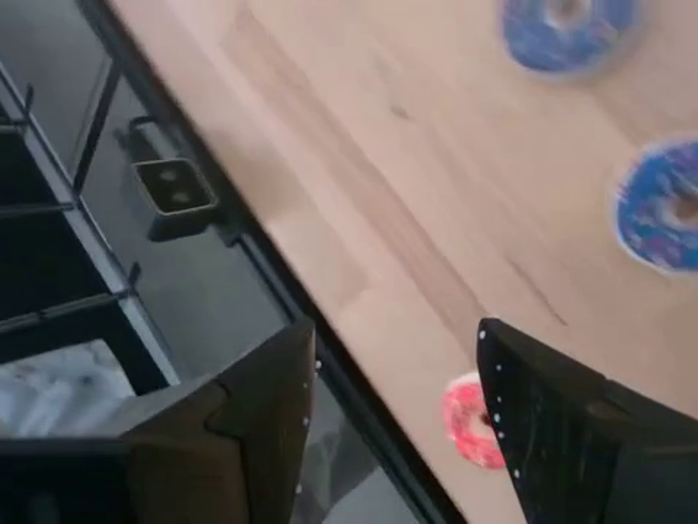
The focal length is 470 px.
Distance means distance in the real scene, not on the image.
Kindly provide the distance between pixel (181, 304) and pixel (114, 328).

I get 0.36 m.

please estimate depth for pixel (487, 214)

I'd estimate 0.21 m.

Pixel (89, 224) — depth?

2.20 m, roughly.

Along the viewing direction, how far away is pixel (624, 89)?

About 0.17 m from the camera.

Could you estimate how far pixel (76, 150) is from the camera?

Approximately 1.96 m.

How much distance separates the camera from pixel (69, 125)?

Its depth is about 1.95 m.

